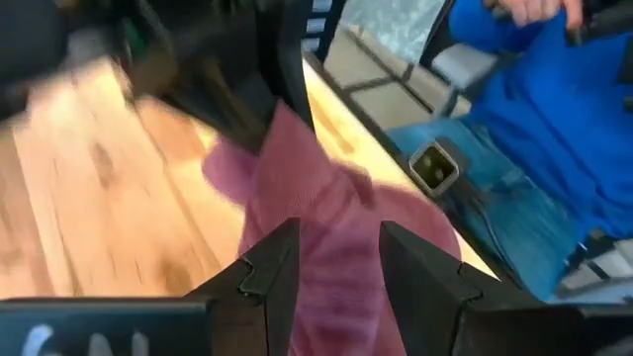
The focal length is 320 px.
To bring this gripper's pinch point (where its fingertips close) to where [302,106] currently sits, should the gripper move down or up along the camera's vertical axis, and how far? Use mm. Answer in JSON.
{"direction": "up", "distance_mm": 51}

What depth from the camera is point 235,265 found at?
7.2cm

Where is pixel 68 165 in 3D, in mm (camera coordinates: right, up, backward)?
(-200, 12, -253)

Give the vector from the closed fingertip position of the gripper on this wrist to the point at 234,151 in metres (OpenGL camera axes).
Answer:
(-0.046, 0.032, -0.027)

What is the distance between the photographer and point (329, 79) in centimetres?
43.0

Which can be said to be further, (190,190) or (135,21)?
(190,190)

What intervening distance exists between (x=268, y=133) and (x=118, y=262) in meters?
0.17

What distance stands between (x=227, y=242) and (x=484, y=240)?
0.25m

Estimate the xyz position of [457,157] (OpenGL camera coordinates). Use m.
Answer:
(0.137, 0.023, -0.316)

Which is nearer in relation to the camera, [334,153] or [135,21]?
[135,21]

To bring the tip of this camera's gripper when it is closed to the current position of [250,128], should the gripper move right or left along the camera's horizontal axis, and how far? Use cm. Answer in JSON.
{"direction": "left", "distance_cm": 3.7}

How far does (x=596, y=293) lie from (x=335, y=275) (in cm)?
89.7

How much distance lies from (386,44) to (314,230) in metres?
2.48

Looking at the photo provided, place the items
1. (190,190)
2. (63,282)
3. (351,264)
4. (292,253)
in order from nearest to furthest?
1. (292,253)
2. (351,264)
3. (63,282)
4. (190,190)

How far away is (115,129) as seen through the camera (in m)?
0.29

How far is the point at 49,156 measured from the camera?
25.4 cm

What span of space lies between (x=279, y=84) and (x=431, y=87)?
89.41 inches

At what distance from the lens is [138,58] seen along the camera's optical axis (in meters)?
0.10

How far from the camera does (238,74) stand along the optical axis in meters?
0.12

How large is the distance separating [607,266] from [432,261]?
3.017 feet

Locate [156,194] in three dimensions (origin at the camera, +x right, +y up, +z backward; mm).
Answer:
(-132, -11, -261)

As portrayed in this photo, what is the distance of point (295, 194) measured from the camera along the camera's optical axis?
0.12 m

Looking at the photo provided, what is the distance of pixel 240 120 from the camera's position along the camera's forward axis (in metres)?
0.13

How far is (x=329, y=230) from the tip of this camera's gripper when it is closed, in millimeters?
10

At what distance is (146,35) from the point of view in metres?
0.10

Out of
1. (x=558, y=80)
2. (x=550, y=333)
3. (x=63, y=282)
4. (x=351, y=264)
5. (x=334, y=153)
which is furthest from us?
(x=558, y=80)

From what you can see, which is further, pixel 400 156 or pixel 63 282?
pixel 400 156
